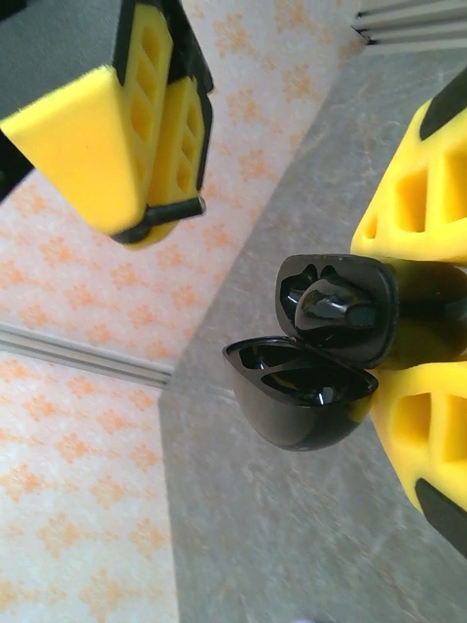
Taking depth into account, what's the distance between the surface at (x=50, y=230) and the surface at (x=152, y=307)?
232 millimeters.

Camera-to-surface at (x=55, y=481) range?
567 millimeters.

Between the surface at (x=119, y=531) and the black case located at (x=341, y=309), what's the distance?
607 millimeters.

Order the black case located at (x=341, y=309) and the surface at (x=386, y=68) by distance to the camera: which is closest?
The black case located at (x=341, y=309).

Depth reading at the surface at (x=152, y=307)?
773 millimeters.

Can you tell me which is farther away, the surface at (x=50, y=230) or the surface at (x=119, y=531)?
The surface at (x=50, y=230).

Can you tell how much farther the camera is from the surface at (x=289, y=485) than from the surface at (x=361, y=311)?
325 millimeters.

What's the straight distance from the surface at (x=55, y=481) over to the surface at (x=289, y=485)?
376 millimeters.

